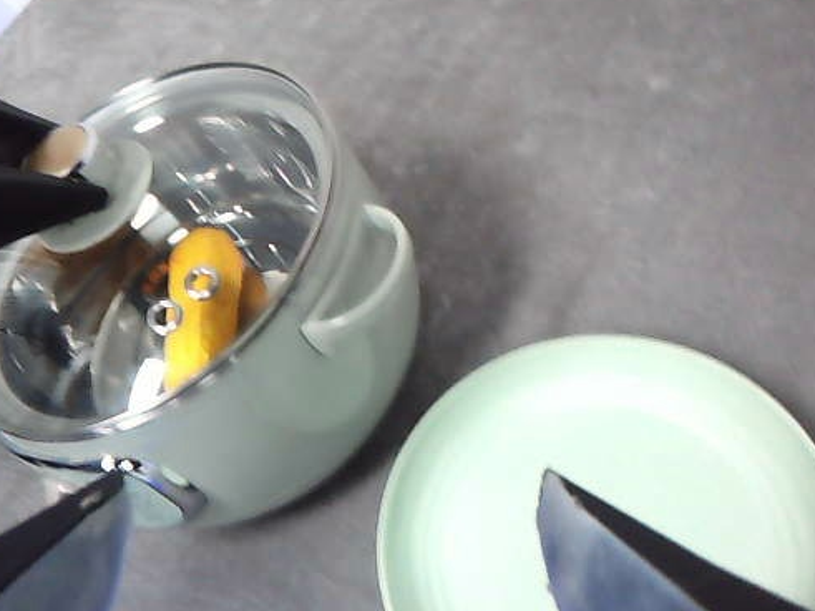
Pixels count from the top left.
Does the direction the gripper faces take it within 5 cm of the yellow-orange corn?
no
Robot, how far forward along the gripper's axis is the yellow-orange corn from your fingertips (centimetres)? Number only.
28.9
